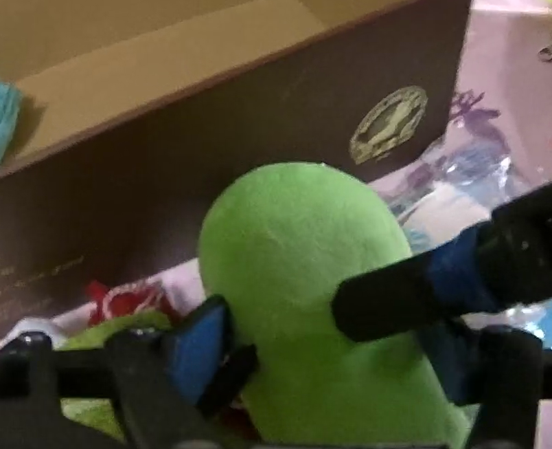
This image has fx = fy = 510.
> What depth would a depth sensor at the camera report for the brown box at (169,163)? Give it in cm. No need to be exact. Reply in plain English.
The estimated depth of the brown box at (169,163) from the camera is 18 centimetres.
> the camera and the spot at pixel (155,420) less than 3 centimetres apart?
nope
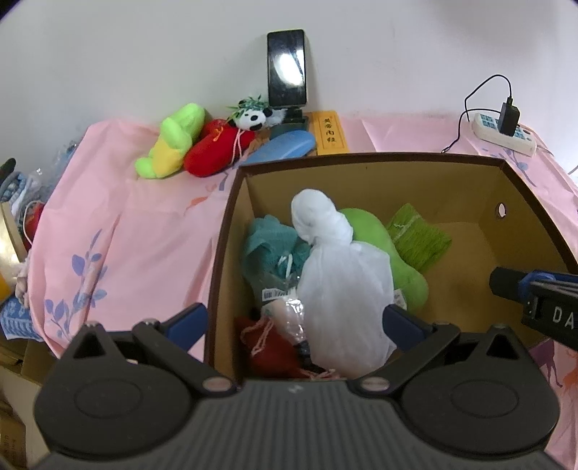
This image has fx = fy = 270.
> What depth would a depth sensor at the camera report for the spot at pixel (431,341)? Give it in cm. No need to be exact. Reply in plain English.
The estimated depth of the spot at pixel (431,341) from the camera is 8 centimetres.
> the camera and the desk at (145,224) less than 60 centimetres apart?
yep
